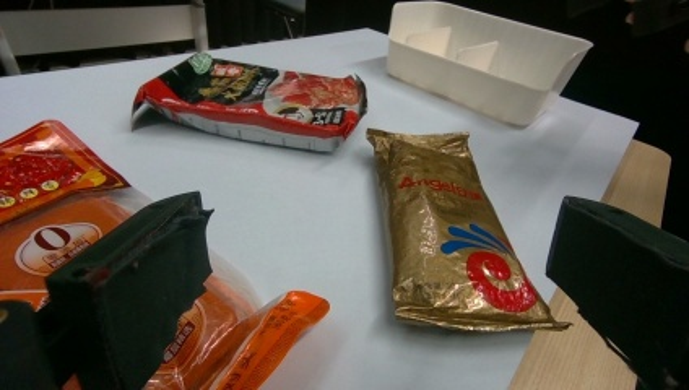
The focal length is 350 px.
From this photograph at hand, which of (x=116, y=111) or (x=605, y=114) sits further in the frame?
(x=605, y=114)

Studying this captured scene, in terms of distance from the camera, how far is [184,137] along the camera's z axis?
309 mm

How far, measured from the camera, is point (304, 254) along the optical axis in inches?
8.73

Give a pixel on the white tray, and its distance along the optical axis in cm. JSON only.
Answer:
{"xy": [488, 62], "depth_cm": 50.7}

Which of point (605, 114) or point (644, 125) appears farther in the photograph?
point (644, 125)

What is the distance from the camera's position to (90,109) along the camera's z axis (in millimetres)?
323

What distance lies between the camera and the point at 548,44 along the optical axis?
467 millimetres

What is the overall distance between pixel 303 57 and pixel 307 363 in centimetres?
46.0

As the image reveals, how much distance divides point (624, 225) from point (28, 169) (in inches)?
12.15

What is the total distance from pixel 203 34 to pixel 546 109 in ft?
5.659

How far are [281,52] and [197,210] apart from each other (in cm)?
50.4

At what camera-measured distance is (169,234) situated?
0.227ft

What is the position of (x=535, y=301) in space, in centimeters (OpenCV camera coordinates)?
(10.5, 5.8, 19.3)

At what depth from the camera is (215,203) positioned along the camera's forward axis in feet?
0.810

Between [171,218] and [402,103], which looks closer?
[171,218]

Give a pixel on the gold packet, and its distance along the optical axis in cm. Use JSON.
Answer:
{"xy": [454, 226], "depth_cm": 22.0}

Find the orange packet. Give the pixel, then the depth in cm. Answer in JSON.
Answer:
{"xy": [73, 236], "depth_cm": 18.1}

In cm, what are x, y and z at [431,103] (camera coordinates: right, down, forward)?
(11.1, -11.8, 45.2)

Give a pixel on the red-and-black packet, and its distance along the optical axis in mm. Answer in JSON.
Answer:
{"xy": [251, 101], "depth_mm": 335}

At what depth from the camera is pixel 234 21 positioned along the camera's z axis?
2318 mm

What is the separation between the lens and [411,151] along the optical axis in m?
0.282
